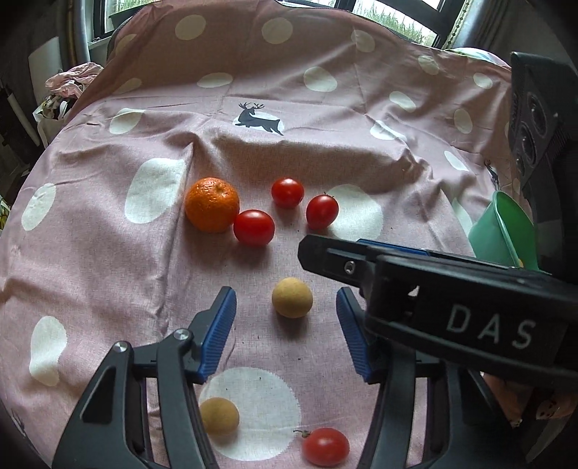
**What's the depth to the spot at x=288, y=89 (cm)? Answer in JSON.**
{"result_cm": 31.9}

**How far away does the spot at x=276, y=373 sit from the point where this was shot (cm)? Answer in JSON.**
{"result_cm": 12.4}

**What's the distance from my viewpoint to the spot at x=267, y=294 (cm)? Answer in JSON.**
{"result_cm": 15.2}

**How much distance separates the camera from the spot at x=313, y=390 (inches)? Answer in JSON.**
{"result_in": 4.7}

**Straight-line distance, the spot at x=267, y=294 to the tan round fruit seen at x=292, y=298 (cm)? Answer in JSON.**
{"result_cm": 2.5}

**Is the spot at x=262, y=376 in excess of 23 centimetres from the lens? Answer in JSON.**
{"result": false}

